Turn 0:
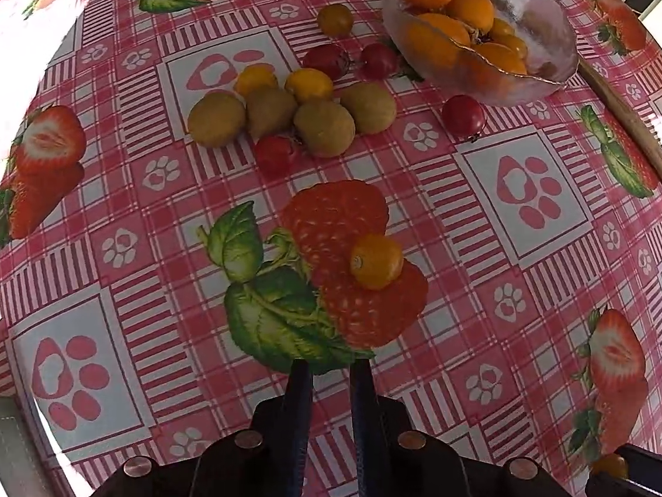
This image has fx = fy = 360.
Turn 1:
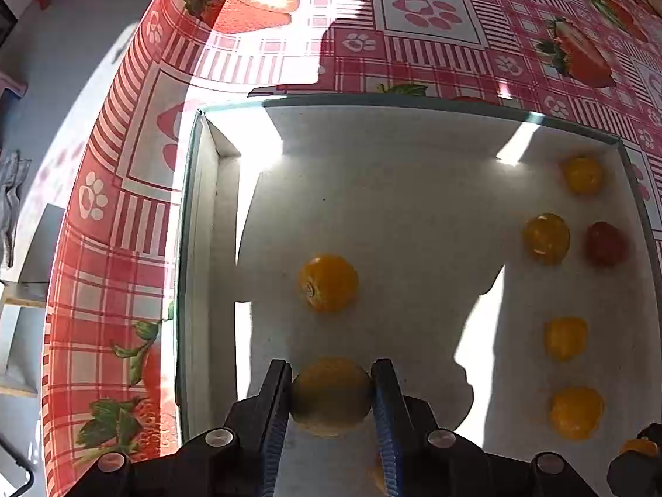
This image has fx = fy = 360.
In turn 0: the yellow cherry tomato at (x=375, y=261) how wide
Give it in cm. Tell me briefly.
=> About 2.2 cm across.
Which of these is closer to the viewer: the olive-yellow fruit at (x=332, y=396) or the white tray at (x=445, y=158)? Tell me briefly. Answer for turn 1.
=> It's the olive-yellow fruit.
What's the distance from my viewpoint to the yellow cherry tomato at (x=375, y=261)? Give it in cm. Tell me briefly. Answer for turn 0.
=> Somewhere near 13.8 cm.
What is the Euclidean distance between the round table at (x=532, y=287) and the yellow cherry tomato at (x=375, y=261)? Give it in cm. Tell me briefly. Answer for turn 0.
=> Just about 8.7 cm.
